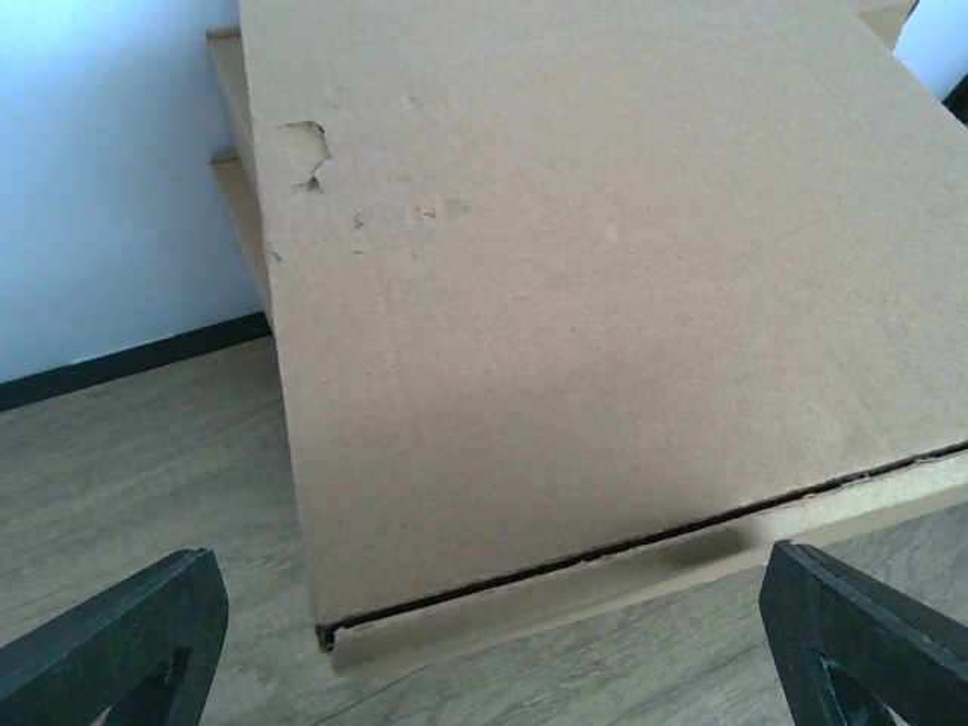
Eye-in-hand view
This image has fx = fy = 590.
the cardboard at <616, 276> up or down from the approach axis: Up
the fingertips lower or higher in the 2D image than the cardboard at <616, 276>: Lower
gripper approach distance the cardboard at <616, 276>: 5 centimetres
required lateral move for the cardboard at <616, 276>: Right
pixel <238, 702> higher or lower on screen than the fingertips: Lower
